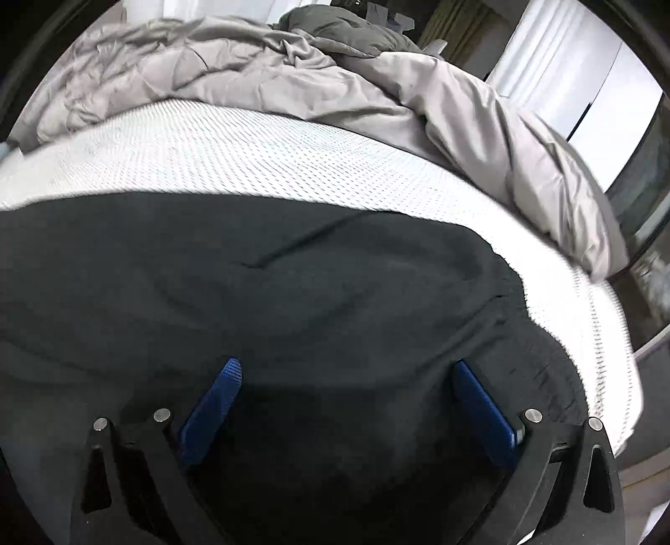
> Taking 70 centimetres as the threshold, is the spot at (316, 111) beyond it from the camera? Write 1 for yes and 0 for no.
0
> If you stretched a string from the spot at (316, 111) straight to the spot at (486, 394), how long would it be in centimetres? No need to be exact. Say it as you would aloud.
forty-seven centimetres
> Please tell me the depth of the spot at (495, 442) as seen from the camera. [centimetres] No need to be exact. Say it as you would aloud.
six centimetres
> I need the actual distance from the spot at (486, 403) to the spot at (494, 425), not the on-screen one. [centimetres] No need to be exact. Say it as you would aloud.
one centimetre
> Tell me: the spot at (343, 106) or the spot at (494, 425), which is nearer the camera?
the spot at (494, 425)
